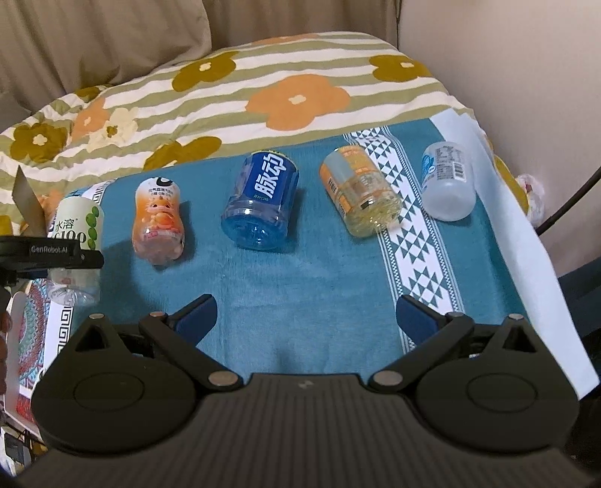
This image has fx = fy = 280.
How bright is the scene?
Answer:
Fairly bright and evenly lit
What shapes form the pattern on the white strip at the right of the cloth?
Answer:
The strip is patterned with small blue triangles.
Depth to point column 411, row 265, please. Answer in m.
Answer:
Depth: 0.266 m.
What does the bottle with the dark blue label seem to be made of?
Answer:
Clear plastic
